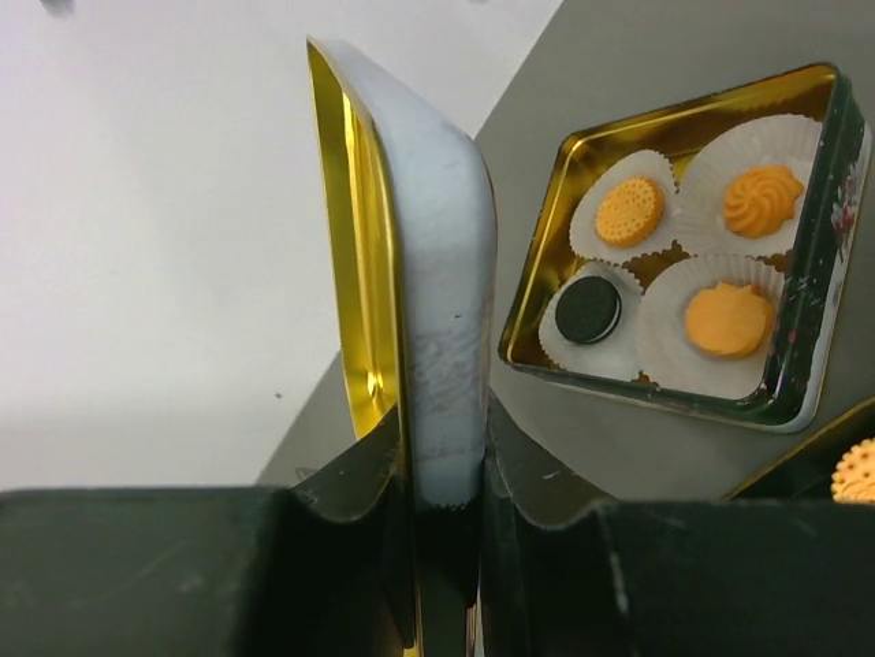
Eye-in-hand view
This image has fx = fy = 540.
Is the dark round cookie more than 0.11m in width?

no

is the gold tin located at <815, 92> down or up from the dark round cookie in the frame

up

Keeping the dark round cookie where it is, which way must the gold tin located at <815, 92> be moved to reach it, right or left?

left

